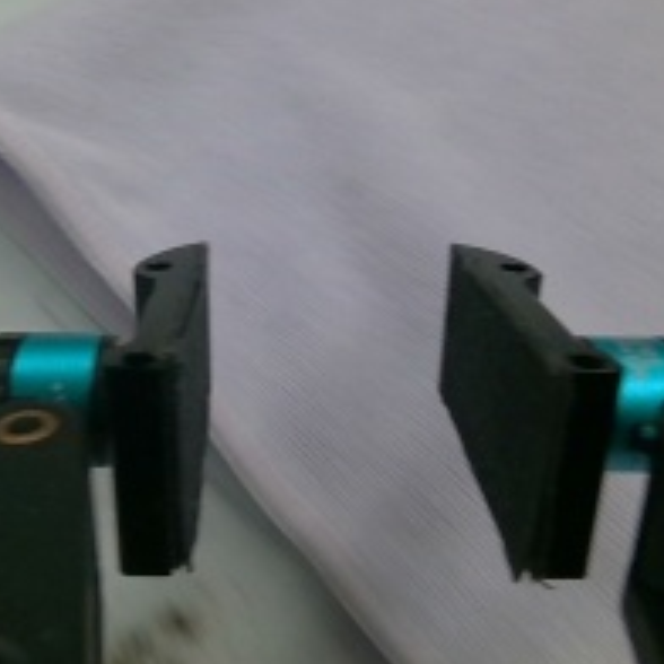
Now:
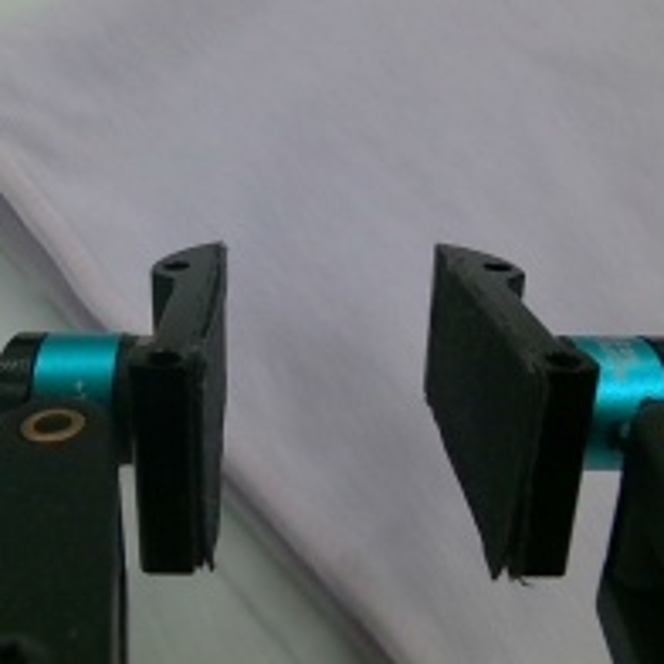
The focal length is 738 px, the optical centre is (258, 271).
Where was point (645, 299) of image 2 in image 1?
[534, 150]
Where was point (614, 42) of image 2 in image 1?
out of view
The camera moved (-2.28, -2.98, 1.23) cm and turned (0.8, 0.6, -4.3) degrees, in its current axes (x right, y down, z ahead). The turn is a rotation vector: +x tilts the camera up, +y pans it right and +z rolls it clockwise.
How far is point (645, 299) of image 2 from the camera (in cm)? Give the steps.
Same point in image 1: (534, 150)
Lens distortion: small
Corrected for the turn = (534, 150) rotated by (-0.8, -0.6, 4.3) degrees = (533, 182)
Disparity in y = 182 - 299 = -117 px
Pixels from centre = 182 - 271 = -89 px
Depth = (focal length · move down - pixels from centre · move ahead) / disparity = (738 · (-2.98) - (-89) · 1.23) / (-117) = (-2199.24 - (-109.47)) / (-117) = -2089.77 / (-117) = 17.9 cm
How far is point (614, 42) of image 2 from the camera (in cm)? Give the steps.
Same point in image 1: out of view, so can't triangulate
Depth ≈ 23.0 cm
